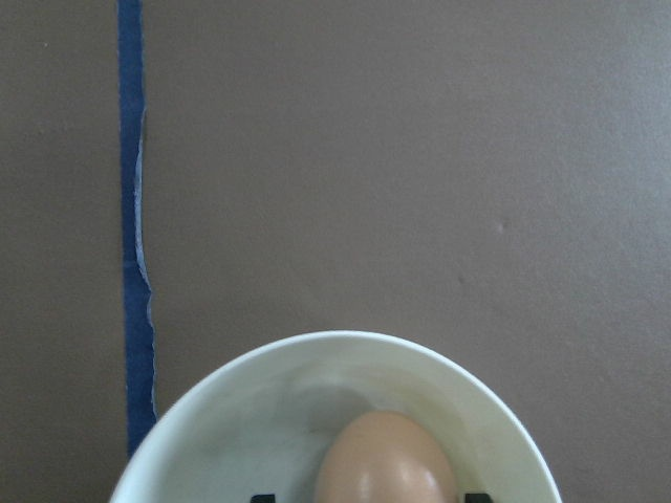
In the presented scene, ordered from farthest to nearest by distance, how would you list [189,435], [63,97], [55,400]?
[63,97], [55,400], [189,435]

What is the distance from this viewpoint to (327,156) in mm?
197

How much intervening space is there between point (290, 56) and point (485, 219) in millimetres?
106

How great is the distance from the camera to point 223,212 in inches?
7.42

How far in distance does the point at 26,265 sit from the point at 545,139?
21.2 centimetres

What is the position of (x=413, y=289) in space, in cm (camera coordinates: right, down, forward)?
(3.0, 1.4, 19.0)

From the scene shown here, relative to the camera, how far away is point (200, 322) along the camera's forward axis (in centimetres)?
17.9

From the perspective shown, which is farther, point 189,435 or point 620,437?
point 620,437

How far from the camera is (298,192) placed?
0.19 meters

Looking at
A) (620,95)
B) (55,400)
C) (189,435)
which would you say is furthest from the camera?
(620,95)

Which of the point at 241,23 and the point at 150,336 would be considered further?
the point at 241,23

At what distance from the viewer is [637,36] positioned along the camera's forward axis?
8.95 inches

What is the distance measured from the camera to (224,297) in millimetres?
182

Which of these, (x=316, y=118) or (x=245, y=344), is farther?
(x=316, y=118)

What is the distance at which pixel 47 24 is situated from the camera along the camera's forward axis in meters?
0.20

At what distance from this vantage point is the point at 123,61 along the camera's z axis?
198mm

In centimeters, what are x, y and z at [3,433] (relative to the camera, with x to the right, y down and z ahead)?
(-11.3, 6.1, 16.4)

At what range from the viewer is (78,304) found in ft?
0.58

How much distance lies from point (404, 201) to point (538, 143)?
0.07 m

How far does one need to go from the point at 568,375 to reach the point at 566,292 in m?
0.03

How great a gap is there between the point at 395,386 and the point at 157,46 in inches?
6.39

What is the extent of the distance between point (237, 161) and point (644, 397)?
18.3cm

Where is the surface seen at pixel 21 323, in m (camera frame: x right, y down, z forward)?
(-0.112, 0.024, 0.173)
